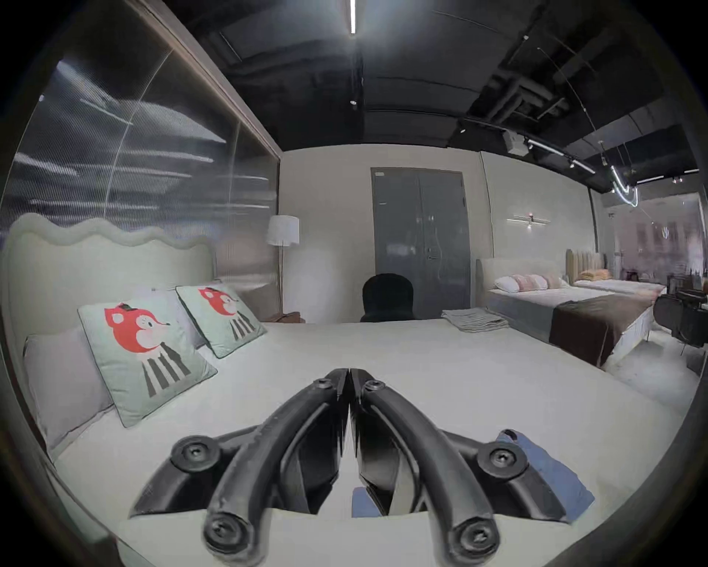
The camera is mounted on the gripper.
Depth estimate for point (477, 317), please.
A) 58 cm
B) 111 cm
B)
Estimate how far from the lens point (500, 364) is.
A) 29 cm
B) 42 cm
C) 60 cm
D) 21 cm
C)
What is the Euclidean distance between point (477, 317) and point (393, 303)?
A) 164 cm
B) 88 cm
C) 306 cm
B)
Which is nearer to the camera, would you say: point (474, 324) or point (436, 351)?
A) point (474, 324)
B) point (436, 351)
B)
